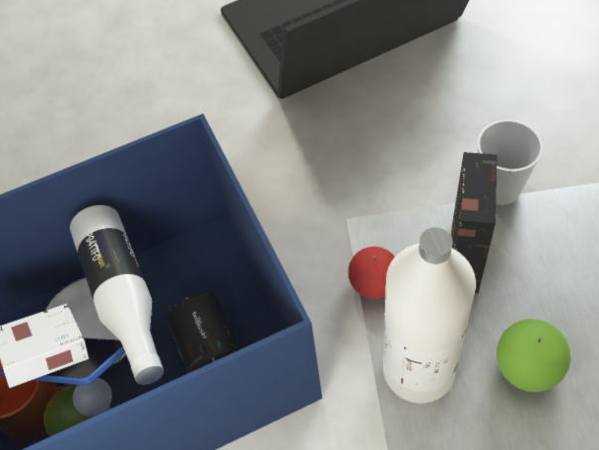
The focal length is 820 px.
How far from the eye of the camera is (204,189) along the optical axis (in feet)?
3.531

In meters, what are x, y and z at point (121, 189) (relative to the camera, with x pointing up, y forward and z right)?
(0.043, 1.003, -0.217)

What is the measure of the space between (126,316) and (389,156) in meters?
0.479

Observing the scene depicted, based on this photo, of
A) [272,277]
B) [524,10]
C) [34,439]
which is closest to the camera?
[272,277]

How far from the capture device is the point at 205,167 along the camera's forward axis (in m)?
1.039

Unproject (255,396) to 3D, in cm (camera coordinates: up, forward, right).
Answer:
(-18.7, 90.4, -4.8)

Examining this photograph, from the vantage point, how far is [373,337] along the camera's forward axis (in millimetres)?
1039

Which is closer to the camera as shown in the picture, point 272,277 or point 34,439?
point 272,277

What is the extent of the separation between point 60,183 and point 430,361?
46.2 cm

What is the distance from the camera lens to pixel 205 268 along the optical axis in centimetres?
110.6

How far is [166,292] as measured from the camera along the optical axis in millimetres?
1092

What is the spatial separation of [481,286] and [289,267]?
0.252m

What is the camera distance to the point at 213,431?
36.72 inches

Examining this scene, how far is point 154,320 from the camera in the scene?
1072 mm

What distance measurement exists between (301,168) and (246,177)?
0.081 meters

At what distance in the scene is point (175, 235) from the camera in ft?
3.708
